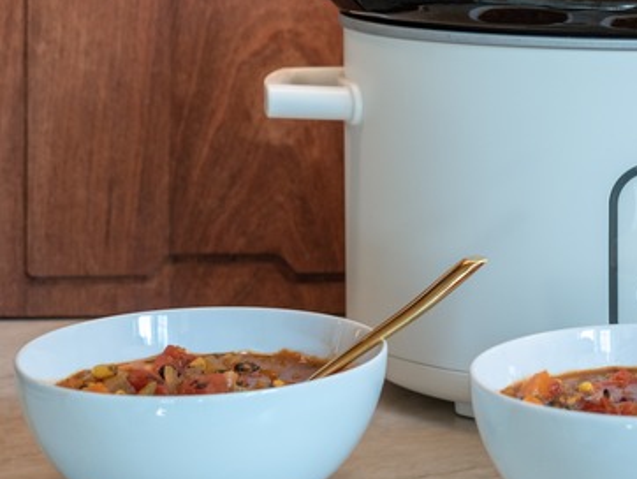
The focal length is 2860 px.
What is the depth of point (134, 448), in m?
1.225
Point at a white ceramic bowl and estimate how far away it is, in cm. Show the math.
Pixel: (197, 434)
Edges: (29, 423), (370, 416)
Size in the image = √((370 − 29)² + (423 − 416)²) = 341 px
Real size ≈ 14.9 cm
Depth = focal length × real size / size in the image = 2860 × 14.9 / 341 = 125.0 cm
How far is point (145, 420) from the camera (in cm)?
121.9
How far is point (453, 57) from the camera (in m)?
1.386
